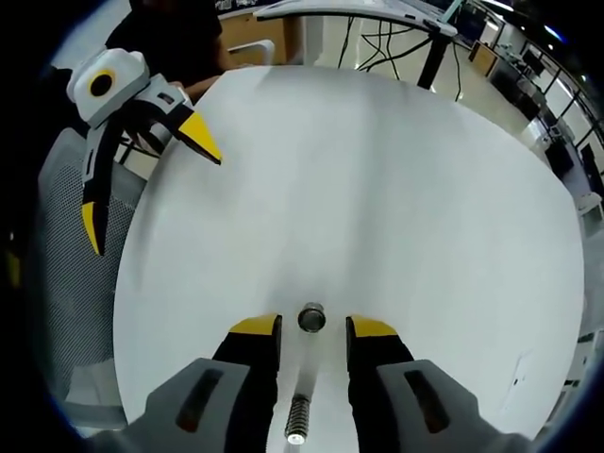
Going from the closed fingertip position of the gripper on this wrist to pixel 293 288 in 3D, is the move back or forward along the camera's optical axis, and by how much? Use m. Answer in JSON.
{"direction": "forward", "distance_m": 0.036}

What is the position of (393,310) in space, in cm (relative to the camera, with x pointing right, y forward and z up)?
(7.2, 15.3, -6.9)

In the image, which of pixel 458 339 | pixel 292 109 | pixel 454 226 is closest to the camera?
pixel 458 339

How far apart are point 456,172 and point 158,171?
394mm

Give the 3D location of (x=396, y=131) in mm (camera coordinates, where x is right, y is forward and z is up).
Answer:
(111, 215, 126)

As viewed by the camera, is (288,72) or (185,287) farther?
(288,72)

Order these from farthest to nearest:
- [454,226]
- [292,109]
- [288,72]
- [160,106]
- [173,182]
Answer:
[288,72]
[292,109]
[173,182]
[454,226]
[160,106]

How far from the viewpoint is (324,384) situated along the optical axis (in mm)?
133

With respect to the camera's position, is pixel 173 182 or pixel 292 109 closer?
pixel 173 182

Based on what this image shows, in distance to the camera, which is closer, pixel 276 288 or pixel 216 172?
pixel 276 288

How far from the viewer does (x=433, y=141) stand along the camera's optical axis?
0.212m

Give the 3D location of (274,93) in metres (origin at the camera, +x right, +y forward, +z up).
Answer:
(-0.053, 0.242, 0.203)

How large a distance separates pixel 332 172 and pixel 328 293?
11.7 cm

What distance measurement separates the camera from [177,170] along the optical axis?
204 millimetres

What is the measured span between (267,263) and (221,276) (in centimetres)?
4.5

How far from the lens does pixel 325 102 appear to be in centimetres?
23.2

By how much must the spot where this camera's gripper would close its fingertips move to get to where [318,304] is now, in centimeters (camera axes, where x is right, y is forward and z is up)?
(0.3, 2.8, 0.2)

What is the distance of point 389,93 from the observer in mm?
243

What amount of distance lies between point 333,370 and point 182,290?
0.515 feet

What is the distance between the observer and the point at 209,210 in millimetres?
184

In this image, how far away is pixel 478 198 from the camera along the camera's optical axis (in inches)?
7.30

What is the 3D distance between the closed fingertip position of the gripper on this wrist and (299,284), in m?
0.042

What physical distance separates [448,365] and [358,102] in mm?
341

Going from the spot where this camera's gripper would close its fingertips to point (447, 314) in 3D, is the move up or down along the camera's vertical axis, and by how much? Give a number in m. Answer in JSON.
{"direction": "down", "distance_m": 0.020}

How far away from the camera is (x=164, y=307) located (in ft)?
0.503

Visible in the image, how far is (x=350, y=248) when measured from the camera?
171 mm

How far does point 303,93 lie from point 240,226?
210 millimetres
